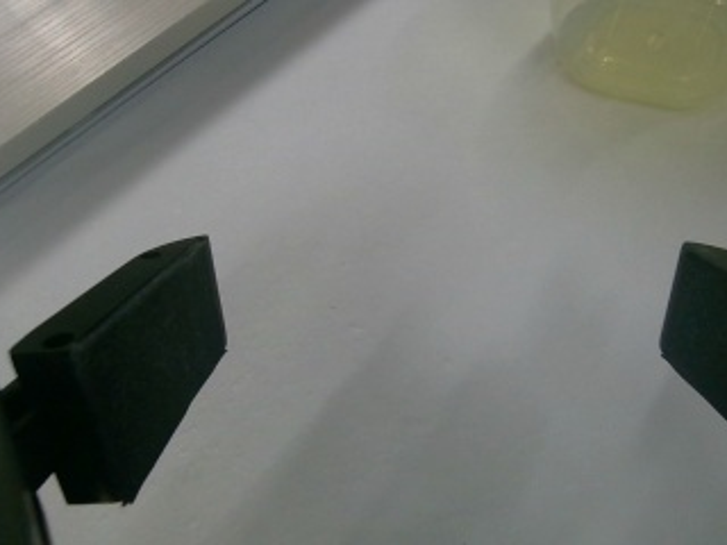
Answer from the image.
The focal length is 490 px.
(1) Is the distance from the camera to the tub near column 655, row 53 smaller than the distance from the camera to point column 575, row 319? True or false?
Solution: false
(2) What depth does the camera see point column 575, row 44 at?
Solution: The estimated depth of point column 575, row 44 from the camera is 18.5 cm.
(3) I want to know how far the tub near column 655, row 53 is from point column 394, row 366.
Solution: Between the tub near column 655, row 53 and point column 394, row 366, the distance is 15.4 cm.
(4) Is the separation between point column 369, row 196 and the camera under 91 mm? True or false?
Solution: false
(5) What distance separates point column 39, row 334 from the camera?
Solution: Seen from the camera, point column 39, row 334 lies at a depth of 7.0 cm.
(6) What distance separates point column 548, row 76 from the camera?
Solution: The z-distance from the camera to point column 548, row 76 is 17.9 cm.
